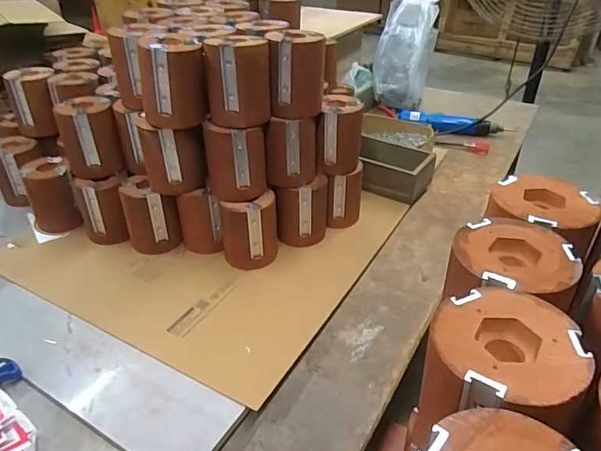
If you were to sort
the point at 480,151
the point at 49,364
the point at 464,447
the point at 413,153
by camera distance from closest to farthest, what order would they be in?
1. the point at 464,447
2. the point at 49,364
3. the point at 413,153
4. the point at 480,151

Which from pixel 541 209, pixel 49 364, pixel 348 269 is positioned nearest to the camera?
pixel 541 209

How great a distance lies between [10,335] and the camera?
58.6 cm

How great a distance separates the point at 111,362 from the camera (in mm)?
531

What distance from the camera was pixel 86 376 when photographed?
51.5cm

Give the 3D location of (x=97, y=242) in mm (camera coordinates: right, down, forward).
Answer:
(-315, 26, 719)

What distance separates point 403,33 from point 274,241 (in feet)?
2.241

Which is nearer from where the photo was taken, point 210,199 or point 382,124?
point 210,199

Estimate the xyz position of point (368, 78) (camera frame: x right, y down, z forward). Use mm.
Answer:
(178, -383, 1192)

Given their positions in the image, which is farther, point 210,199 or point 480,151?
point 480,151

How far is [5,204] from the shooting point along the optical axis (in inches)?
32.30

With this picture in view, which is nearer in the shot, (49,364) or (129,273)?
(49,364)

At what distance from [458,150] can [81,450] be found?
34.10 inches

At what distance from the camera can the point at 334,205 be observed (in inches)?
28.80

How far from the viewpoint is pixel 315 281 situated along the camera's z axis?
2.099 feet

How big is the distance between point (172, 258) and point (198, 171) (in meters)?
0.142

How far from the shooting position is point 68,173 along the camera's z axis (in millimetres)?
717

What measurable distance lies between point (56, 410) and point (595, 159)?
251.7 cm

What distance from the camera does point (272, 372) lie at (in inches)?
20.19

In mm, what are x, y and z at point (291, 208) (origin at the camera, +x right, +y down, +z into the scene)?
(-14, -25, 675)

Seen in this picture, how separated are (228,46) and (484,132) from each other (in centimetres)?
72.5

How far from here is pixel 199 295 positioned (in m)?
0.619

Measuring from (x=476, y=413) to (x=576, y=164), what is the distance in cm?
244.7
